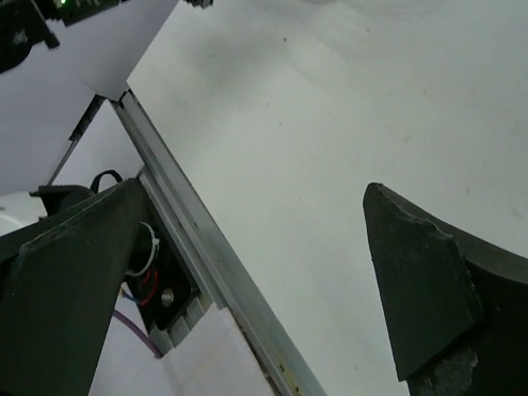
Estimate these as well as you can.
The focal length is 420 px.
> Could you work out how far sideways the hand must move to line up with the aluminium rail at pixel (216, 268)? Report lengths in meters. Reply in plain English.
The TCP must translate sideways to align with the aluminium rail at pixel (216, 268), by 0.052 meters left.
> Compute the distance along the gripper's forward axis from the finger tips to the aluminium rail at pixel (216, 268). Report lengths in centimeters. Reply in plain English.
Looking down the gripper's axis, the fingertips are behind the aluminium rail at pixel (216, 268) by 10.3 centimeters.
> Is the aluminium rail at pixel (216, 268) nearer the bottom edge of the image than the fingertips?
Yes.
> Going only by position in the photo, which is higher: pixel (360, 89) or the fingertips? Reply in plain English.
In the photo, pixel (360, 89) appears higher than the fingertips.
